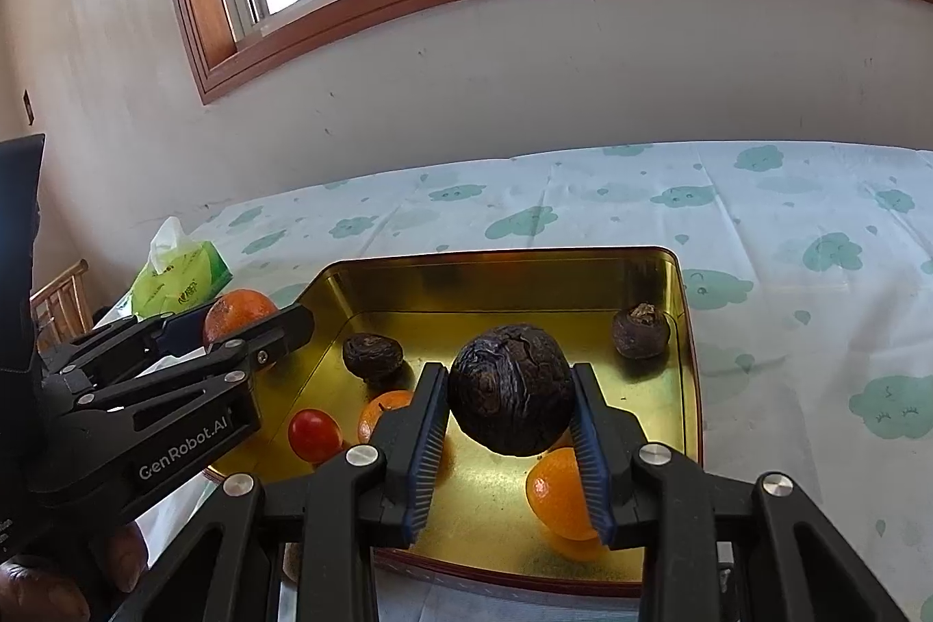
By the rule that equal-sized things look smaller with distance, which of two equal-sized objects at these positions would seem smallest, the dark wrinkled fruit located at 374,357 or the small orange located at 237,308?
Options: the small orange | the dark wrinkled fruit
the dark wrinkled fruit
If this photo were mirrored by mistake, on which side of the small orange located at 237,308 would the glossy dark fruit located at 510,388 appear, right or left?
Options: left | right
left
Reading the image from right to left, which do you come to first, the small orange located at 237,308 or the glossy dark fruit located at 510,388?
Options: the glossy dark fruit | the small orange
the glossy dark fruit
